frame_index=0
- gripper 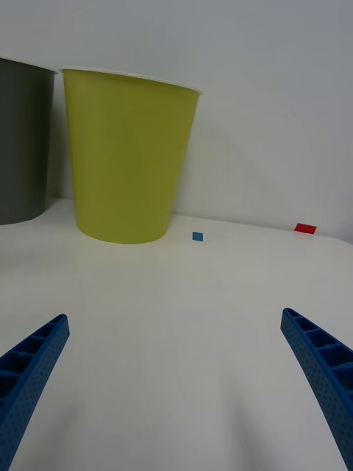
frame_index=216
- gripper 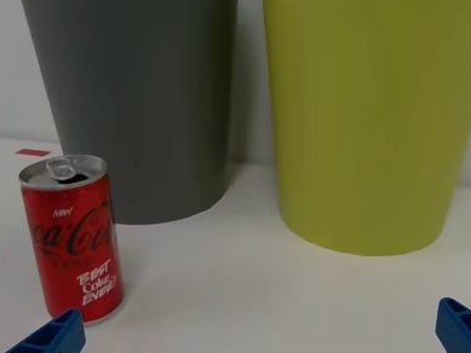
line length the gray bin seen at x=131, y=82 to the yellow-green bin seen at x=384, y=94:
19.8 centimetres.
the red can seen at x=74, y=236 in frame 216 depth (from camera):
28.5 centimetres.
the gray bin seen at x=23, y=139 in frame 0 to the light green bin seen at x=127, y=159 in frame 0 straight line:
15.9 centimetres.
